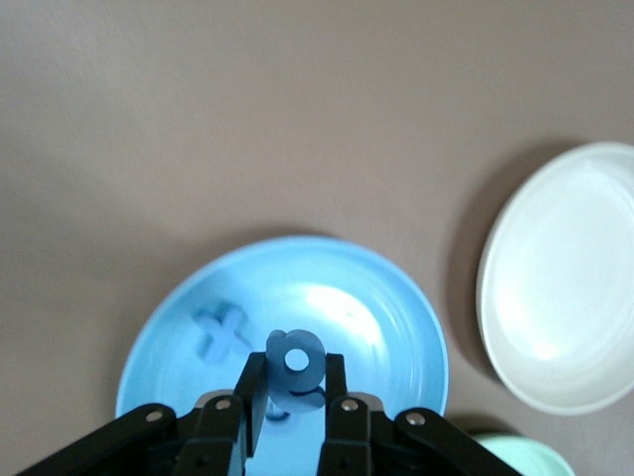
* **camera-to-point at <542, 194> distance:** 27.0 cm
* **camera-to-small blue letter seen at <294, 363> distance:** 14.3 cm
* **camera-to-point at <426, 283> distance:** 26.9 cm
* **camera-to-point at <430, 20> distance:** 24.5 cm
